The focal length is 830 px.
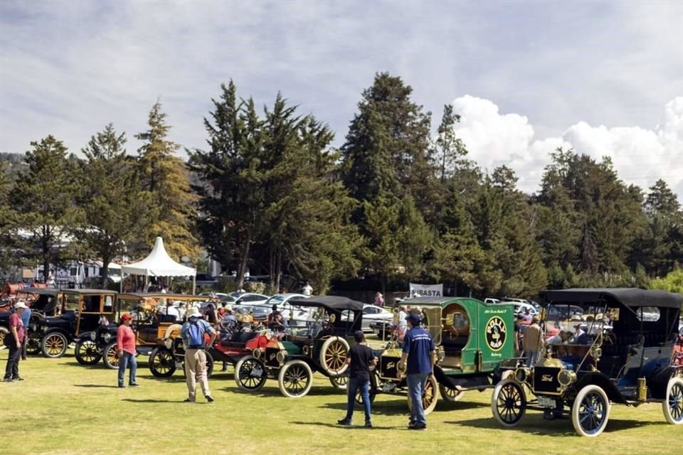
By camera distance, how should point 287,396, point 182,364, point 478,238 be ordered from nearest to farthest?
point 287,396 → point 182,364 → point 478,238

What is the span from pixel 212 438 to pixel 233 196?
147ft

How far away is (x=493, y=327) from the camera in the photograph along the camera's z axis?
54.1 ft

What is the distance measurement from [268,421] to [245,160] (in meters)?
42.0

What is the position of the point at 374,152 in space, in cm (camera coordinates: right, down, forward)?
(285, -646, 7144)

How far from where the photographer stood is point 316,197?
57.3 meters

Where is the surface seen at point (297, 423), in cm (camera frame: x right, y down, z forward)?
(-73, 320, 1355)

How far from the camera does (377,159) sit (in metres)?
70.8

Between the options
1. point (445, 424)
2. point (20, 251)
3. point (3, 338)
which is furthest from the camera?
point (20, 251)

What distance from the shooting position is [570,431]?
42.7ft

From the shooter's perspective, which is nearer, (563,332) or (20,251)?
(563,332)

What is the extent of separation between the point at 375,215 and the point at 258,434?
163 ft

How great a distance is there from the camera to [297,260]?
58125 millimetres

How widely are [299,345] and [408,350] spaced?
5.90 metres

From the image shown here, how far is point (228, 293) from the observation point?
52125 mm

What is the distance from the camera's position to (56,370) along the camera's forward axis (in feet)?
68.1

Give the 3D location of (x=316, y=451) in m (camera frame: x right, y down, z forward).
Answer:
(-0.34, 3.00, 11.14)

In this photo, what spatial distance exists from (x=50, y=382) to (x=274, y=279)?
42173 mm

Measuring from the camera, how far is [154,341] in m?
21.7

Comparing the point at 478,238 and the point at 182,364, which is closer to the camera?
the point at 182,364

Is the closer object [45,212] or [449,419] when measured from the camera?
[449,419]

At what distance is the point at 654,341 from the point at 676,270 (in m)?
57.8

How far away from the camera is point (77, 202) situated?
5166 centimetres
